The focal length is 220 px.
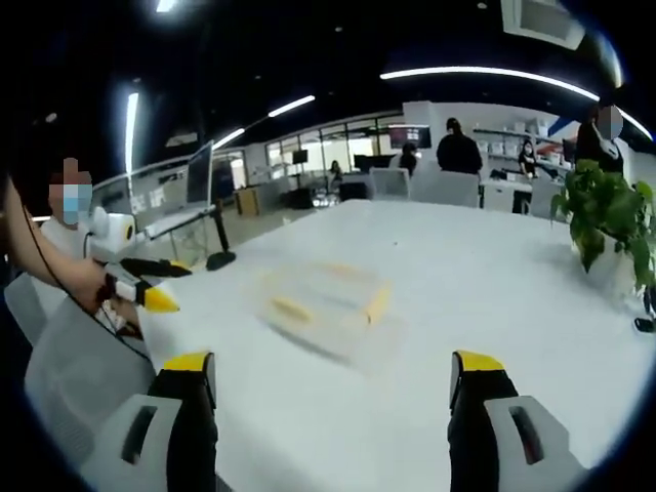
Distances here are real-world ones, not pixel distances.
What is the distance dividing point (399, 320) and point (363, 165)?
4976mm

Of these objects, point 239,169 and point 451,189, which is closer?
point 451,189

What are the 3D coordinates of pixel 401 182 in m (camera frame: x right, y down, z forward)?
(0.687, -0.694, 2.020)

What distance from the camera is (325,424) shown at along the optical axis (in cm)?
16.7

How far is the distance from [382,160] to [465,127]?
2.27 metres

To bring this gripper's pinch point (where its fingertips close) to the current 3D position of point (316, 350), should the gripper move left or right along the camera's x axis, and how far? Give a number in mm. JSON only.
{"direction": "left", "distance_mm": 33}

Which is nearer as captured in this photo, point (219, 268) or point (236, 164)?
point (219, 268)

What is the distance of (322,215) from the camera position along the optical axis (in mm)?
968

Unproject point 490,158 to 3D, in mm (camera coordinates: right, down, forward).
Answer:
(3677, -2192, 3722)

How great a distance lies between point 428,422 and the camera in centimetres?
14.9

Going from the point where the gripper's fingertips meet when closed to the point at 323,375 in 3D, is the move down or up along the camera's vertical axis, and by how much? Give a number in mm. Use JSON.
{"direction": "down", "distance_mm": 91}

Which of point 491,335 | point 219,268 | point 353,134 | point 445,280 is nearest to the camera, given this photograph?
point 491,335

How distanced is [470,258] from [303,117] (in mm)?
6078

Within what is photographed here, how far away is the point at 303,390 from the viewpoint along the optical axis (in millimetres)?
211

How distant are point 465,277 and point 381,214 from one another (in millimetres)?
549

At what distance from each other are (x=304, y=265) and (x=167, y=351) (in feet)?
1.17

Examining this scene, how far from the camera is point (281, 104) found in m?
4.06

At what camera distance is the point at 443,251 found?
1.618 feet

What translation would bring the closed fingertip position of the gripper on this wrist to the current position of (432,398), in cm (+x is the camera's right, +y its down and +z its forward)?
(9.4, 10.0, 4.7)

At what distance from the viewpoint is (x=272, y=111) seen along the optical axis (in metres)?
4.16

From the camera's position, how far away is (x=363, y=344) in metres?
0.27

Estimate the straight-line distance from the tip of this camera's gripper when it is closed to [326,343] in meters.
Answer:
0.17

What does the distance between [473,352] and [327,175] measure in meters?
5.25

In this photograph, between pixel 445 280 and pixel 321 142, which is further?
pixel 321 142

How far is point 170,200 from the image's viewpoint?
4124mm

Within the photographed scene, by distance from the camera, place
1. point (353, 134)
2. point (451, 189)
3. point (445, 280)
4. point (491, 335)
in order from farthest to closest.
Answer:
point (353, 134), point (451, 189), point (445, 280), point (491, 335)

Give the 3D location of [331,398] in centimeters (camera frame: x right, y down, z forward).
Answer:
(-0.1, 15.8, 19.8)
